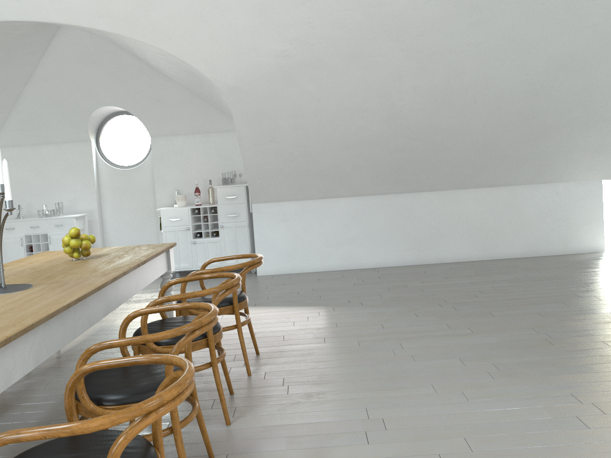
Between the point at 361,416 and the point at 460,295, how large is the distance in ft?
8.96

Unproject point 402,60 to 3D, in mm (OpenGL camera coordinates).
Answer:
(887, 1547, -5145)

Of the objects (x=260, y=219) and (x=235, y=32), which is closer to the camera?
(x=235, y=32)

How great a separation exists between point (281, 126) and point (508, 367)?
11.1 ft

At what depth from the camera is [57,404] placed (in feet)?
11.1

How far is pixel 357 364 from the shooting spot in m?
3.70

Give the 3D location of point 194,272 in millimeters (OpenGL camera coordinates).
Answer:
(-687, -271, -3537)

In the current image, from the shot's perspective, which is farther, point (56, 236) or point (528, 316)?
point (56, 236)

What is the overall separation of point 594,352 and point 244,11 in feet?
11.8

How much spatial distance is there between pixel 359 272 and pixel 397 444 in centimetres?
428

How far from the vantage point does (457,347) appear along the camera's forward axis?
154 inches

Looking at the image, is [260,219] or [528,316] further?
[260,219]

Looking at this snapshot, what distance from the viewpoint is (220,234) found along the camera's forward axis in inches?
288

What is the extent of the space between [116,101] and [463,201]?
455 centimetres

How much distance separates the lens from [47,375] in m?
3.93

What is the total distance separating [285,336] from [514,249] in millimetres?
3901

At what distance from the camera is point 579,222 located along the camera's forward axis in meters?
7.09

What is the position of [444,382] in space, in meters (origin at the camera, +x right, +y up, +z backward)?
(0.80, -0.88, -3.31)

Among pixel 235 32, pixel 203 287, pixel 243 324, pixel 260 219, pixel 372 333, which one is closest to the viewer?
pixel 243 324

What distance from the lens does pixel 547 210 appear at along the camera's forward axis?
7.08m

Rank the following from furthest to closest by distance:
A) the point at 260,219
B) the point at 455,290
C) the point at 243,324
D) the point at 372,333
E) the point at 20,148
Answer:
the point at 20,148 > the point at 260,219 > the point at 455,290 > the point at 372,333 > the point at 243,324

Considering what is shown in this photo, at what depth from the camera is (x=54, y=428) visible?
1.36 metres

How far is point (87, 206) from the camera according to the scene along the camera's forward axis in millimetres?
7768
